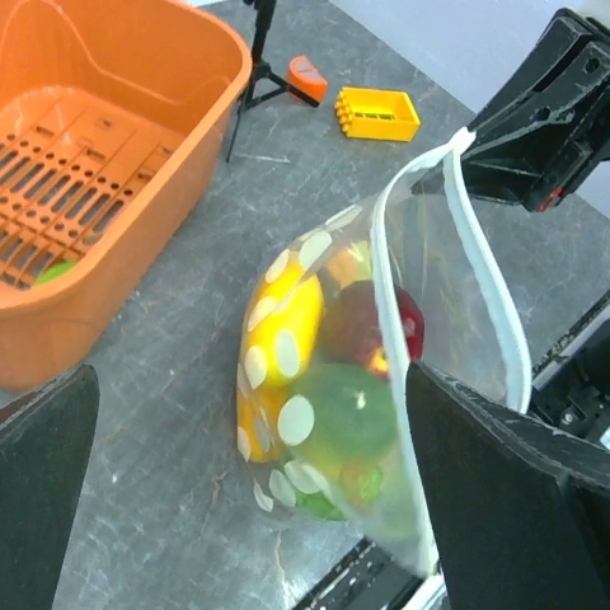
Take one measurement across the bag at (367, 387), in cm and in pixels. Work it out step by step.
Physical size ≈ 22.0 cm
Endpoints: (299, 511), (470, 204)
Apparent size = sqrt((470 - 299)^2 + (511 - 204)^2) = 351 px
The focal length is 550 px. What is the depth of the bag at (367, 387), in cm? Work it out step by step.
Distance from the camera = focal length * physical size / apparent size = 550 * 22.0 / 351 = 34.5 cm
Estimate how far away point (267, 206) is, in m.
0.632
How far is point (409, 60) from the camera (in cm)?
91.8
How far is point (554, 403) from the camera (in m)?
0.553
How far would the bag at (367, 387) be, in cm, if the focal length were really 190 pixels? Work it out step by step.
Distance from the camera = focal length * physical size / apparent size = 190 * 22.0 / 351 = 11.9 cm
